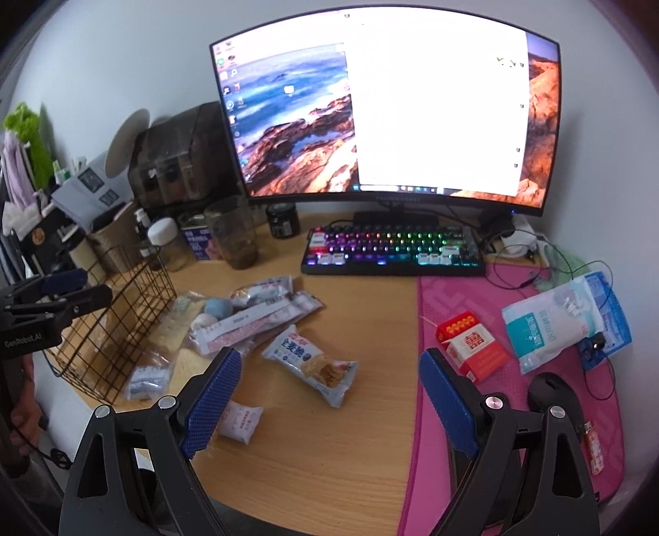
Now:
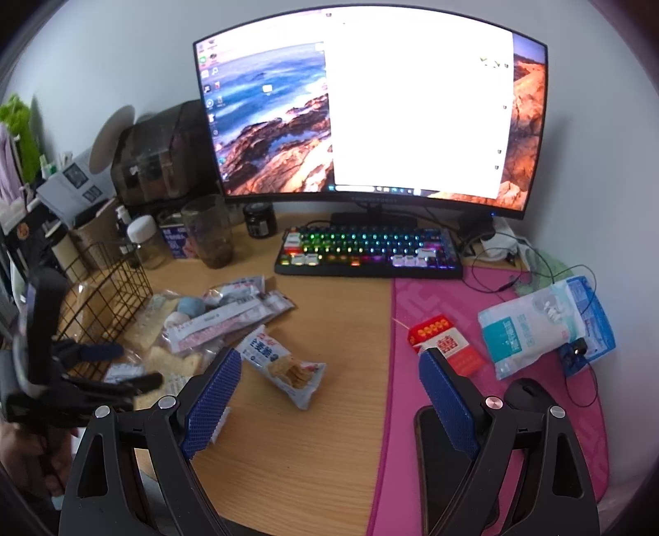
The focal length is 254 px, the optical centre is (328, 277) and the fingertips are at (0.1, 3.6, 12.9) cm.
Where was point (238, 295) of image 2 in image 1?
[266, 296]
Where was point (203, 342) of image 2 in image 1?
[233, 343]
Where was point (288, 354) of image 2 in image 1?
[321, 353]
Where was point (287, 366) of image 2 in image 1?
[320, 365]
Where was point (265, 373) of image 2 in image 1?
[297, 373]
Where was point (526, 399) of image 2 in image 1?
[549, 392]
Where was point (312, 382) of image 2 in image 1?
[345, 381]
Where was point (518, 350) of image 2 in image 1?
[540, 345]
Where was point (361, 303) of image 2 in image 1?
[389, 301]
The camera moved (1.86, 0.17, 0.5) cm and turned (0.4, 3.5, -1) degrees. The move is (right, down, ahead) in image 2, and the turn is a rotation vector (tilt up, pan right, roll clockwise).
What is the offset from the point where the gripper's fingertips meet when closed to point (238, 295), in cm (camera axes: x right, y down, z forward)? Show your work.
In image 1: (266, 296)
Lens distortion: too large to triangulate
Depth ≈ 35.0 cm
Right of the camera ≈ -13.1 cm
Down from the camera ≈ 2.7 cm
From the fingertips = (right, down, depth) - fingertips = (-13.1, 2.7, 35.0) - (0.1, 3.6, 12.9) = (-13.2, -0.9, 22.1) cm
Between the fingers? no
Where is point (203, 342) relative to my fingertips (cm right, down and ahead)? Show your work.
In image 1: (233, 343)
Lens distortion: too large to triangulate
Depth ≈ 28.3 cm
Right of the camera ≈ -15.6 cm
Down from the camera ≈ 8.2 cm
From the fingertips = (right, down, depth) - fingertips = (-15.6, 8.2, 28.3) - (0.1, 3.6, 12.9) = (-15.7, 4.6, 15.4) cm
Between the fingers? no
